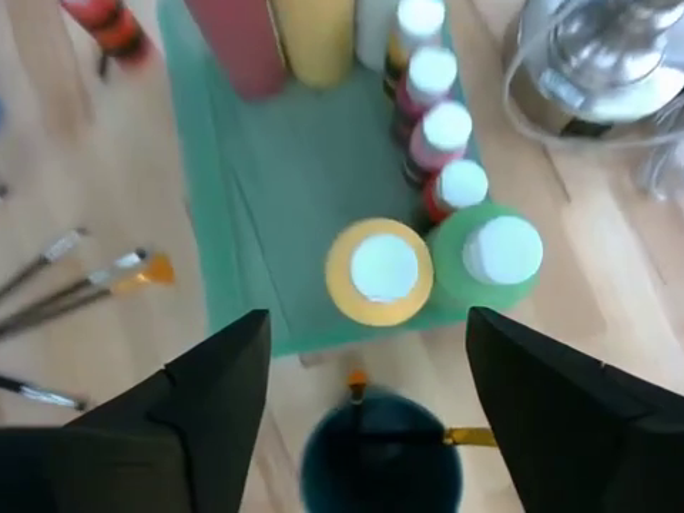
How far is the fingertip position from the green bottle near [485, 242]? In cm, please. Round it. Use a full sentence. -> The distance from the fingertips to the green bottle near [485, 242] is 9cm.
